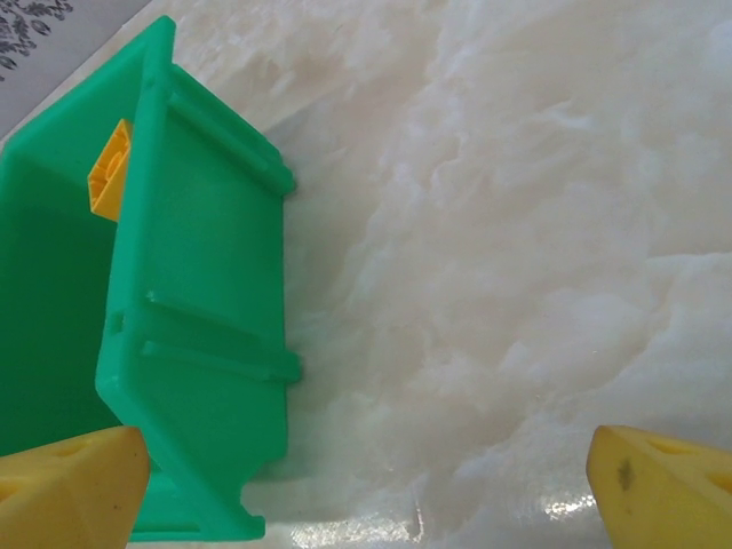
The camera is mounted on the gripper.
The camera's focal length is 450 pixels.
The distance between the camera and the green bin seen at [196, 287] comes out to 146 mm.
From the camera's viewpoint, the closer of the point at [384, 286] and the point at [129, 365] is the point at [129, 365].
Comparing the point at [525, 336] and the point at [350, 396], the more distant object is the point at [350, 396].
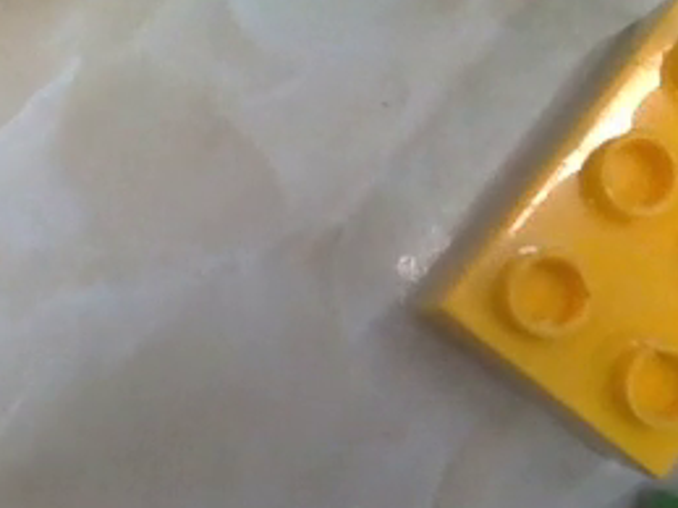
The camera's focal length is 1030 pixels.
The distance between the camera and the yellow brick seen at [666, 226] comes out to 109 mm.
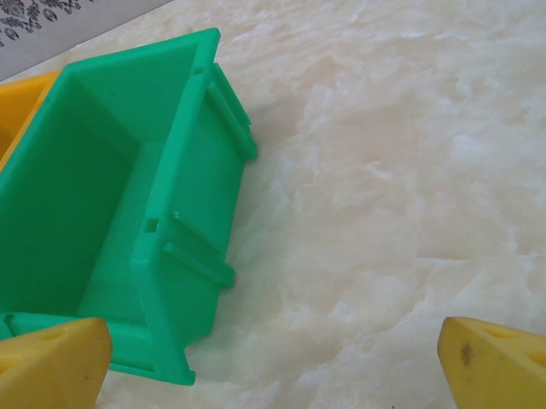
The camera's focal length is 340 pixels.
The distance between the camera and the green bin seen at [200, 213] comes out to 174 mm.
